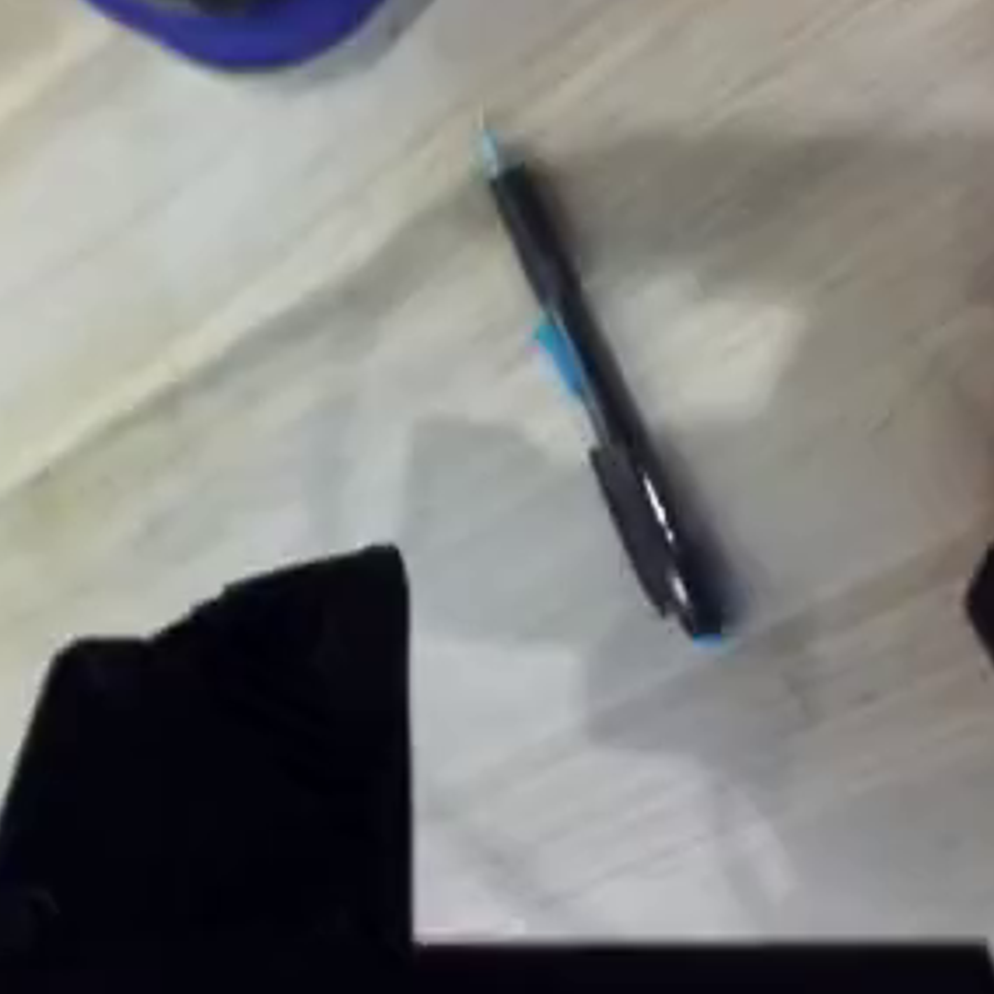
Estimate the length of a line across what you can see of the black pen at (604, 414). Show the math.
Actual span ≈ 13.9 cm
Edge pixels: (480, 143), (707, 639)
Apparent span = sqrt((707 - 480)^2 + (639 - 143)^2) = 545 px
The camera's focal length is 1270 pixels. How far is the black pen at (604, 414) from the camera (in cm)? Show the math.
Depth = focal length * actual span / apparent span = 1270 * 13.9 / 545 = 32.4 cm
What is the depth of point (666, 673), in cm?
33.0
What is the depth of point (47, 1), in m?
0.36
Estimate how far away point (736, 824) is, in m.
0.33
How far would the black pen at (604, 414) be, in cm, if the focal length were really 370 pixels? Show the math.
Depth = focal length * actual span / apparent span = 370 * 13.9 / 545 = 9.4 cm
